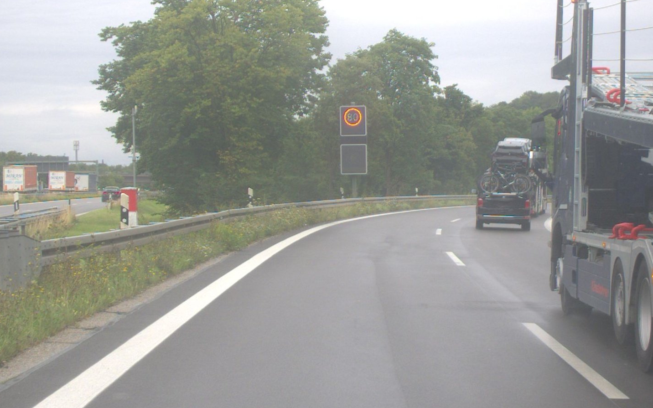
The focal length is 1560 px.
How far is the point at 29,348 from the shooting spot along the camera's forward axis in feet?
42.5

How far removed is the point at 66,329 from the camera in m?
14.8

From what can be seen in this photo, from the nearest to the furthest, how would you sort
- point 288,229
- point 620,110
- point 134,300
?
point 620,110, point 134,300, point 288,229

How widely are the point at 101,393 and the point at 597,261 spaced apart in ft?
21.5

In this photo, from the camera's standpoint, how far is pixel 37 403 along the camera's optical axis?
10.5 m

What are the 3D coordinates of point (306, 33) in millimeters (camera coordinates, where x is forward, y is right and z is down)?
(55156, -716, -5971)

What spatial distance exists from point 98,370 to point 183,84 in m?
39.0

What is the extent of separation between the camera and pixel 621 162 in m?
16.3

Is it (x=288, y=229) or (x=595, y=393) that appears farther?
(x=288, y=229)

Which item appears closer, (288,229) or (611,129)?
(611,129)

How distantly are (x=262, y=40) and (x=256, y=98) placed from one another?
1.85 m

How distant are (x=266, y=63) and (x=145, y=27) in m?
5.38

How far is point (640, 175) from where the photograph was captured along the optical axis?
54.0ft

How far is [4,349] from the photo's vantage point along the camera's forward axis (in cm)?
1219

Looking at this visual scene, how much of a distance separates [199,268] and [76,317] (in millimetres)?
9427

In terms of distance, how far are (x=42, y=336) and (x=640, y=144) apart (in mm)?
5609

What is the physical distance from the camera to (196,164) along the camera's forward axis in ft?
202

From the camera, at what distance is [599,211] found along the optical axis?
1597 centimetres

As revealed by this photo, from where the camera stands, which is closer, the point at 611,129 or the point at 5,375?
the point at 5,375

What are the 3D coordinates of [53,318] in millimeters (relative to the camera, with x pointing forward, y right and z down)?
(14788, -2584, 1083)

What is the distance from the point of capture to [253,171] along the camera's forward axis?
171 ft

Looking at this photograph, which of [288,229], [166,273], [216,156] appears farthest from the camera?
[216,156]

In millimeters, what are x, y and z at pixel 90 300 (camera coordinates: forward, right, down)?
(16624, -2509, 1018)
